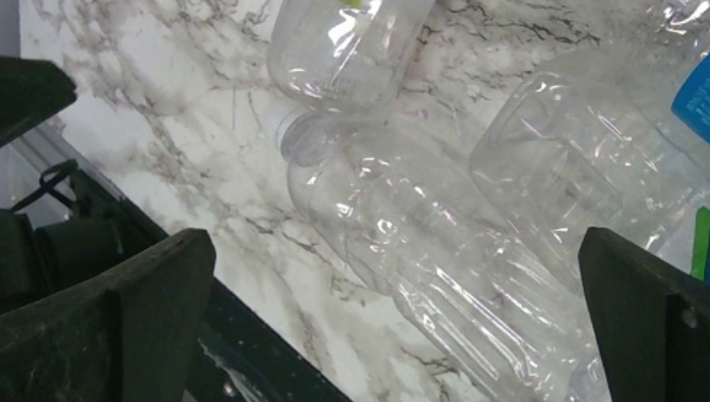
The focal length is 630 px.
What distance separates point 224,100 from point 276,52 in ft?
0.554

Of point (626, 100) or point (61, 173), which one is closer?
point (626, 100)

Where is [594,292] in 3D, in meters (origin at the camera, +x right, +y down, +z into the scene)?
(0.053, 0.020, 0.135)

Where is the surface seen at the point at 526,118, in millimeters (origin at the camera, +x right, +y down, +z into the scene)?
(55, -26, 196)

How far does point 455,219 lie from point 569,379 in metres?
0.091

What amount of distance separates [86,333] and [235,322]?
40.4 cm

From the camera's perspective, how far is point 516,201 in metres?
0.208

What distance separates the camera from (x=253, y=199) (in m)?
0.438

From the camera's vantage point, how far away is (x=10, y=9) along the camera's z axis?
0.713 meters

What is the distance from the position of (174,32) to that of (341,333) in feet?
0.815

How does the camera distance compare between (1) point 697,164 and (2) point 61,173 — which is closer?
(1) point 697,164

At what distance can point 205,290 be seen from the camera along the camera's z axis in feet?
0.500

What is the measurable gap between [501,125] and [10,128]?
14.9 centimetres

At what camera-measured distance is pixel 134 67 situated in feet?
1.713

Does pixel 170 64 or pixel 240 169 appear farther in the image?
pixel 170 64

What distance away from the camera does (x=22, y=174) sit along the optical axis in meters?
0.777

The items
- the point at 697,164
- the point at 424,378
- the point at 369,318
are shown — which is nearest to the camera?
the point at 697,164

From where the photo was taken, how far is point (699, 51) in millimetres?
159

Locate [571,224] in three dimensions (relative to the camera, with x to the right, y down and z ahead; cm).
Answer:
(6.8, 0.7, 19.1)

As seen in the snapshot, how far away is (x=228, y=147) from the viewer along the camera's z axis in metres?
0.446

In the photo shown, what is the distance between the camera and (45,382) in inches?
3.46

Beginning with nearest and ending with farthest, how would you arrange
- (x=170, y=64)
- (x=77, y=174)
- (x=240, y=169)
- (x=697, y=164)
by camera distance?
1. (x=697, y=164)
2. (x=240, y=169)
3. (x=170, y=64)
4. (x=77, y=174)

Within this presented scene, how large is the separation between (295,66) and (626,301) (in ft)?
0.623
